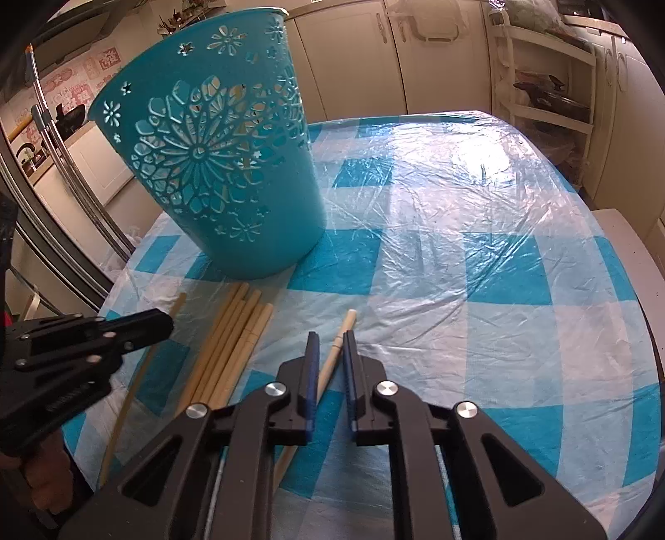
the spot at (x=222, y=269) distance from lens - 17.5 centimetres
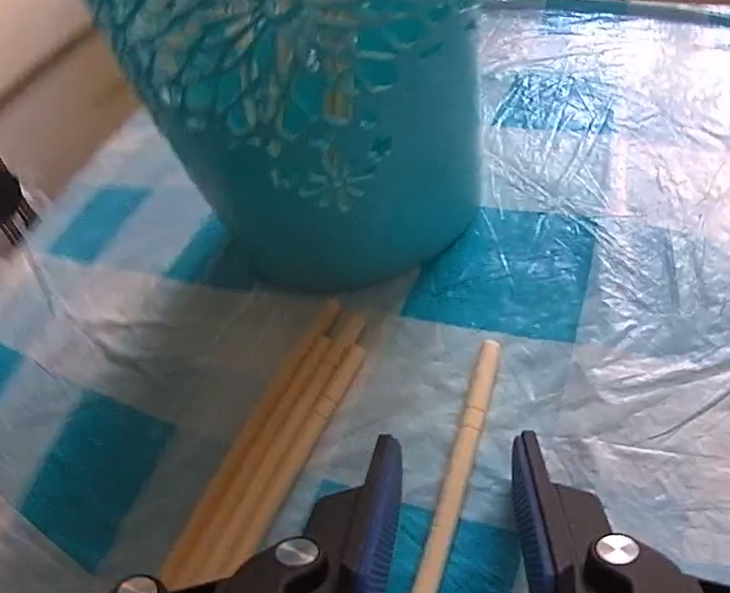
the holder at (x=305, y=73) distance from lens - 11.9 centimetres
